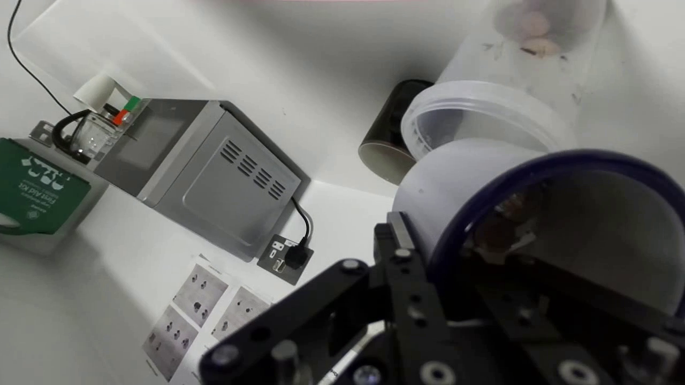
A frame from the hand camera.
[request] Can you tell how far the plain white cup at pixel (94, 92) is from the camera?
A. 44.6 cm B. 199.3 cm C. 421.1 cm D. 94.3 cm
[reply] D
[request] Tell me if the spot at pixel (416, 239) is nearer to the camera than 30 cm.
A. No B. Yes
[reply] B
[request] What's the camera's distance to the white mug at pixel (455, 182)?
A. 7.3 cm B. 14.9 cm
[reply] B
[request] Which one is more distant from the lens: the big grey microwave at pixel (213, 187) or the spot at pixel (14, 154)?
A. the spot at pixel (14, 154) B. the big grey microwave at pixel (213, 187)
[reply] A
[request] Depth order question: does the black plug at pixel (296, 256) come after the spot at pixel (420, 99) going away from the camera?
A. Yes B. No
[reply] A
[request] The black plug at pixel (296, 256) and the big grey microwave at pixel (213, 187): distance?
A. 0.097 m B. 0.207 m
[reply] B
